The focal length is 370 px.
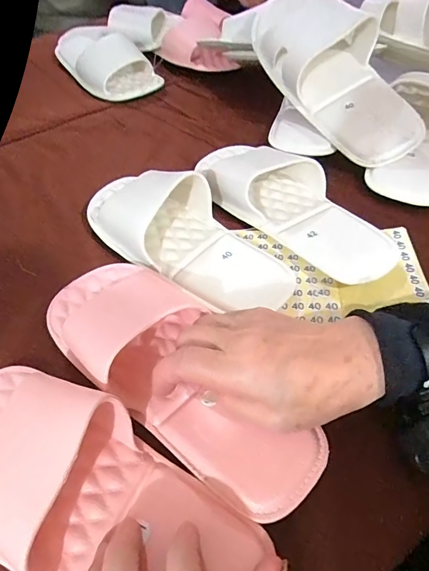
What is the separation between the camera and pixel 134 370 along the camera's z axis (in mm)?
279

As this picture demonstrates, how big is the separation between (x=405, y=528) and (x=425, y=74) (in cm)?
53.2

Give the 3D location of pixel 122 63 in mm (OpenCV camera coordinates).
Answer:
(-153, -370, 622)

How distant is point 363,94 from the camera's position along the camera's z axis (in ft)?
1.443

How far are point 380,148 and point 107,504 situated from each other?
42.2cm

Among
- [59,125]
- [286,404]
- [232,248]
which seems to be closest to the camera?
[286,404]

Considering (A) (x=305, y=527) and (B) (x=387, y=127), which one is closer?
(A) (x=305, y=527)

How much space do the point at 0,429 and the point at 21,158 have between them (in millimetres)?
375

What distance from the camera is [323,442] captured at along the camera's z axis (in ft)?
0.785

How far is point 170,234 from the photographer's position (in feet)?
1.205

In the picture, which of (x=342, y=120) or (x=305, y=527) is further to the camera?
(x=342, y=120)

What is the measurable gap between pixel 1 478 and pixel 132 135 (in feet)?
1.475

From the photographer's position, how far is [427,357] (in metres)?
0.219

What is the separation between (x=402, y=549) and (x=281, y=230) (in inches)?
10.26

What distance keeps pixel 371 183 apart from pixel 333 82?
147 mm

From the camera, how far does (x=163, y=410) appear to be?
0.841 feet

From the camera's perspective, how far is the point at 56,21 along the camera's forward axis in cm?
198.8

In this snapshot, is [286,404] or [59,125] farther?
[59,125]

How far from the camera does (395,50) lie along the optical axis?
20.72 inches

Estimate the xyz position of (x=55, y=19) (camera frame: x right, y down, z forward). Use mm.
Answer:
(-848, -1417, 1985)

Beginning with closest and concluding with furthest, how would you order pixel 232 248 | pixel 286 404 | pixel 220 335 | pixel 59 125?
pixel 286 404
pixel 220 335
pixel 232 248
pixel 59 125

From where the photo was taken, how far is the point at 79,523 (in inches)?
8.55

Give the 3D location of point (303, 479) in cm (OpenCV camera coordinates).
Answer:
(5.4, 11.7, 22.6)
